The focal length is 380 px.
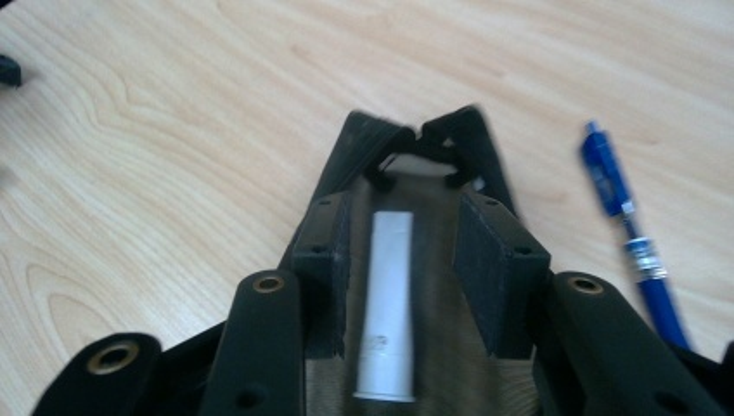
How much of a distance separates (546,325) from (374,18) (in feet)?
0.897

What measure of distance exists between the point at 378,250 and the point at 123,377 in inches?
5.91

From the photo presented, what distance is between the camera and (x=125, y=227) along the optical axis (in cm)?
23.4

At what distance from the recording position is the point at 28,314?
0.712 feet

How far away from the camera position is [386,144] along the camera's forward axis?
16.0 cm

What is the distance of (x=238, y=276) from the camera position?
0.697 ft

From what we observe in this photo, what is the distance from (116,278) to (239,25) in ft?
0.684

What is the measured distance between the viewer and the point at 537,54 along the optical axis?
25.4 centimetres

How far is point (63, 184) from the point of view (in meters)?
0.253

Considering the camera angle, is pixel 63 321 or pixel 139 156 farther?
pixel 139 156

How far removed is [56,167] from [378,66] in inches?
9.26

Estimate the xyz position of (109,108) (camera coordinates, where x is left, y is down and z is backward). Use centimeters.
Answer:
(19.0, -7.4, -27.7)

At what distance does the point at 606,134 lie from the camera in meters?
0.213

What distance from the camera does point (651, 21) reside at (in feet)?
0.839

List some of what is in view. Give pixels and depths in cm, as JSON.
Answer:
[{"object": "smooth white tube", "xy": [392, 304], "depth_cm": 18.5}, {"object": "blue pen", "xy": [620, 215], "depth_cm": 19.7}, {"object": "soft black case", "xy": [364, 137], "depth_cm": 16.3}]

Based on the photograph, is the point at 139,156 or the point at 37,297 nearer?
the point at 37,297

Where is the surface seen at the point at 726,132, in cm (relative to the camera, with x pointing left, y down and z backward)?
(-20.8, -4.3, -21.6)

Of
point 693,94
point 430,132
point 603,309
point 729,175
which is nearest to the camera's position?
point 603,309
